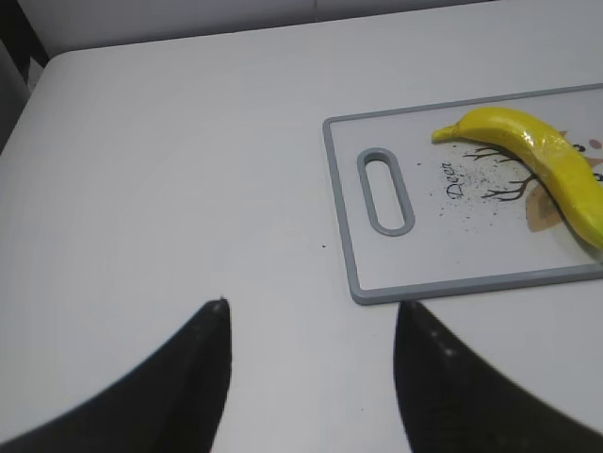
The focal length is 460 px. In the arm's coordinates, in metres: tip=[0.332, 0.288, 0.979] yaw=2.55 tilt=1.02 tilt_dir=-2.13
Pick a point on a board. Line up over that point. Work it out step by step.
Board: at (377, 274)
Spot straight below the gripper: below the picture
Offset right in the picture: about 0.047 m
Offset up in the picture: about 0.147 m
Picture right, in the arm's axes = (cos(yaw), sin(yaw)) = (cos(2.55), sin(2.55)) = (-0.830, 0.558)
Picture up, in the arm's axes = (-sin(yaw), cos(yaw)) = (-0.558, -0.830)
Move = offset right * picture right + offset up * picture up = 0.047 * (-0.830, 0.558) + 0.147 * (-0.558, -0.830) = (-0.121, -0.096) m
Target = tip + move = (0.332, 0.288) + (-0.121, -0.096) = (0.211, 0.192) m
Distance to move = sqrt((-0.121)^2 + (-0.096)^2) = 0.154 m
Already lined up (within 0.02 m)? 0.154 >= 0.02, so no
